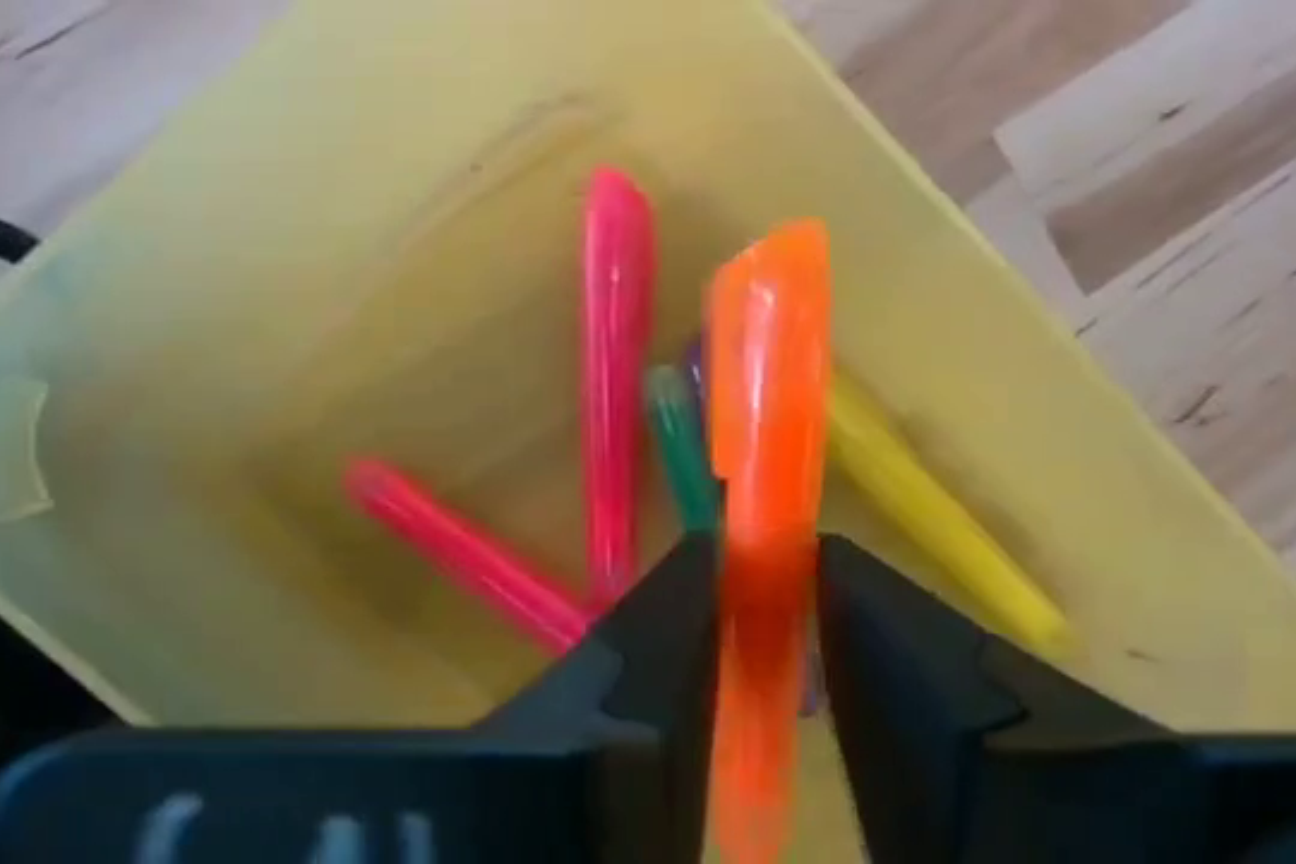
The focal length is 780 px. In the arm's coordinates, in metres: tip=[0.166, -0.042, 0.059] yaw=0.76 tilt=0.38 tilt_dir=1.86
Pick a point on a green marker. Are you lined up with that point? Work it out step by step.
Green marker: at (670, 406)
Where the gripper would land: (778, 575)
Error right in the image: about -0.008 m
Error up in the image: about 0.025 m
Image right, in the arm's axes = (cos(yaw), sin(yaw)) = (cos(0.76), sin(0.76)) = (0.725, 0.689)
Image up, in the arm's axes = (-sin(yaw), cos(yaw)) = (-0.689, 0.725)
Move = error right * image right + error up * image up = -0.008 * (0.725, 0.689) + 0.025 * (-0.689, 0.725) = (-0.023, 0.013) m
New position = tip + move = (0.166, -0.042) + (-0.023, 0.013) = (0.143, -0.029) m
Distance to move = sqrt((-0.023)^2 + 0.013^2) = 0.026 m
Lined up (within 0.02 m)? 0.026 >= 0.02, so no
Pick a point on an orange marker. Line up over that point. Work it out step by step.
Orange marker: at (745, 382)
Where the gripper would land: (778, 575)
Error right in the image: about -0.007 m
Error up in the image: about 0.026 m
Image right, in the arm's axes = (cos(yaw), sin(yaw)) = (cos(0.76), sin(0.76)) = (0.725, 0.689)
Image up, in the arm's axes = (-sin(yaw), cos(yaw)) = (-0.689, 0.725)
Move = error right * image right + error up * image up = -0.007 * (0.725, 0.689) + 0.026 * (-0.689, 0.725) = (-0.023, 0.014) m
New position = tip + move = (0.166, -0.042) + (-0.023, 0.014) = (0.143, -0.028) m
Distance to move = sqrt((-0.023)^2 + 0.014^2) = 0.027 m
Lined up to begin with (within 0.02 m)? 0.027 >= 0.02, so no
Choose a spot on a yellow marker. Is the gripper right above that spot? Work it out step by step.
Yellow marker: at (870, 447)
Where the gripper would land: (778, 575)
Error right in the image: about 0.037 m
Error up in the image: about 0.016 m
Image right, in the arm's axes = (cos(yaw), sin(yaw)) = (cos(0.76), sin(0.76)) = (0.725, 0.689)
Image up, in the arm's axes = (-sin(yaw), cos(yaw)) = (-0.689, 0.725)
Move = error right * image right + error up * image up = 0.037 * (0.725, 0.689) + 0.016 * (-0.689, 0.725) = (0.016, 0.037) m
New position = tip + move = (0.166, -0.042) + (0.016, 0.037) = (0.182, -0.005) m
Distance to move = sqrt(0.016^2 + 0.037^2) = 0.040 m
Lined up (within 0.02 m)? 0.040 >= 0.02, so no
